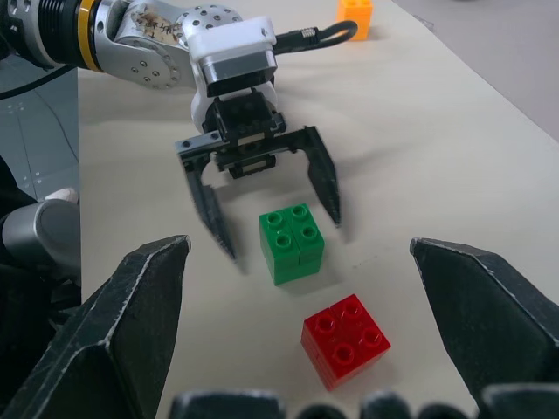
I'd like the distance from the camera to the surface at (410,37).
395 millimeters

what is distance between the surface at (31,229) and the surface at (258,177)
250 millimeters

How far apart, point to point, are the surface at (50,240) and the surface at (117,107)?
157 millimeters

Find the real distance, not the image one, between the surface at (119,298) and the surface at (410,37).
435 millimeters

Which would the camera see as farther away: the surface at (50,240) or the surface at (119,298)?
the surface at (50,240)

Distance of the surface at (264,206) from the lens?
255 millimeters

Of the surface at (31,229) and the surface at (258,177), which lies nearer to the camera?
the surface at (258,177)

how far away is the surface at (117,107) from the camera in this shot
323 millimeters

